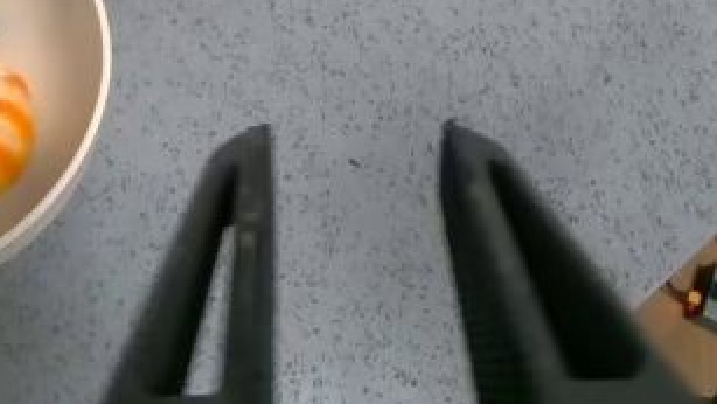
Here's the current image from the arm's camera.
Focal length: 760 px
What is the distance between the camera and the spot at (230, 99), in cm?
41.5
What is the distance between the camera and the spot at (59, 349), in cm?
35.7
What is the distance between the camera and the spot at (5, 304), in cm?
35.8
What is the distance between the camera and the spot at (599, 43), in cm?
47.6
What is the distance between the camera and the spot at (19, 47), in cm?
36.9
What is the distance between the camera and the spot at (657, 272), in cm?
43.6
